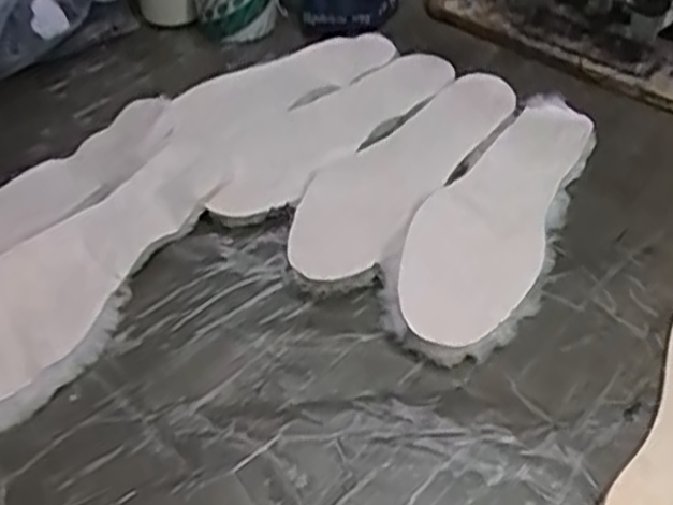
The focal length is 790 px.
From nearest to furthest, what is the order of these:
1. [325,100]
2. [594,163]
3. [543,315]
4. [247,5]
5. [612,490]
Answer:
[612,490], [543,315], [594,163], [325,100], [247,5]

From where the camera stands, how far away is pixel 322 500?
0.439 metres

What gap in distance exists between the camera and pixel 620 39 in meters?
0.715

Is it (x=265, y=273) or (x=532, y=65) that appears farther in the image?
(x=532, y=65)

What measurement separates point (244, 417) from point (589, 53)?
46.3 centimetres

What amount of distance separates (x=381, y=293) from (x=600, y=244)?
165 mm

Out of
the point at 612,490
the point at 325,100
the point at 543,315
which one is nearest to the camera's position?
the point at 612,490

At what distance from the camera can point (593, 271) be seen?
0.545m

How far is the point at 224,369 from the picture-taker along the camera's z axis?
51.0 centimetres

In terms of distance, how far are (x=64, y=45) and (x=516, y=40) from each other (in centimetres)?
44.7

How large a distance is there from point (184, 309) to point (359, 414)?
149 millimetres

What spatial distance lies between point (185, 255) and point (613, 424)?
1.027 ft

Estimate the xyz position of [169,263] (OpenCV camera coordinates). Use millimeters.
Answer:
(-121, 8, 575)

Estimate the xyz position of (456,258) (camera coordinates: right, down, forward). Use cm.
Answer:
(8.0, 0.4, 52.6)

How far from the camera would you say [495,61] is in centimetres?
73.9

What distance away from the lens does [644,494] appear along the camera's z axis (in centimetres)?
41.0

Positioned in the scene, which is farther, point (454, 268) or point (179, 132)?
point (179, 132)

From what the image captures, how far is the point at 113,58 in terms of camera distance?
0.778 m

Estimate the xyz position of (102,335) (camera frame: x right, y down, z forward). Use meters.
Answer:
(-0.153, 0.054, 0.522)

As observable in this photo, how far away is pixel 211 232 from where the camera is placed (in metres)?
0.593

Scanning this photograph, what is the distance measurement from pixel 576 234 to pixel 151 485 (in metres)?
0.334

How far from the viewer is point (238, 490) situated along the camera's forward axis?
44.8 cm

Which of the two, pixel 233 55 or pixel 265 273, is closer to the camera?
pixel 265 273
